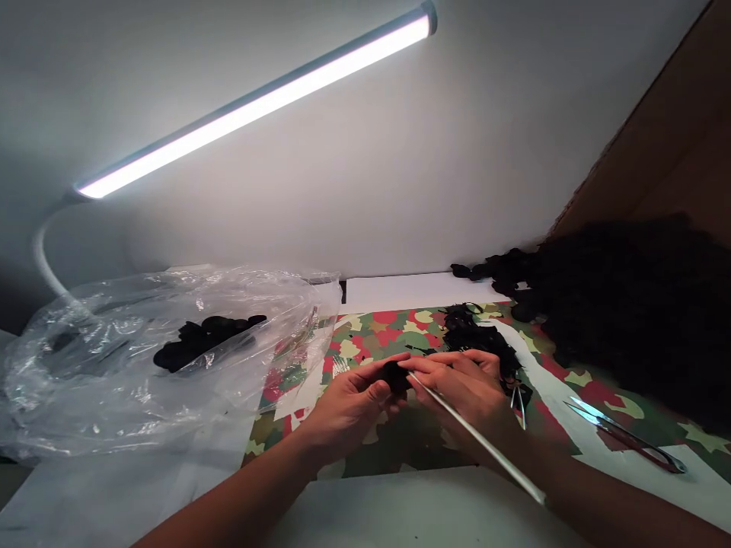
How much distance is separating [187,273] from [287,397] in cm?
30.7

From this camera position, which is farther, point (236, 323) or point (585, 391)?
point (236, 323)

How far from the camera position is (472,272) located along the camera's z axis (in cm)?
55.2

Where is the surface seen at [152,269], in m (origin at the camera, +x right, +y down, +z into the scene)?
(-0.454, -0.012, 0.513)

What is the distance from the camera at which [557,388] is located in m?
0.334

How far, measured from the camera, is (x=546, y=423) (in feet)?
0.982

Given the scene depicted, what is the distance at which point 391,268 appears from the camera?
574mm

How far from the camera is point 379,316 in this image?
18.38 inches

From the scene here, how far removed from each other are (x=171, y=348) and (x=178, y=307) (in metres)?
0.090

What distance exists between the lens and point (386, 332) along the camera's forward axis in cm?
43.5

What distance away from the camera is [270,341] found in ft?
1.308

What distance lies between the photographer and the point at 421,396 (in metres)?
0.234

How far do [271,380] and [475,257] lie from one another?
521mm

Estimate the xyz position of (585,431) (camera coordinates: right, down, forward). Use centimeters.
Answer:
(26.4, 25.1, 28.9)

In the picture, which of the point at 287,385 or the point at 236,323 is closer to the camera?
the point at 287,385

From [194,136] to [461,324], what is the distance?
474 millimetres

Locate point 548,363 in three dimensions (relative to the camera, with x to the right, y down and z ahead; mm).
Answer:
(280, 181, 366)

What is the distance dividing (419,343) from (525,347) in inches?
6.65

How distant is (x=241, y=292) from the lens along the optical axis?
45.7 centimetres

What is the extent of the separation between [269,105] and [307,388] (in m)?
0.445
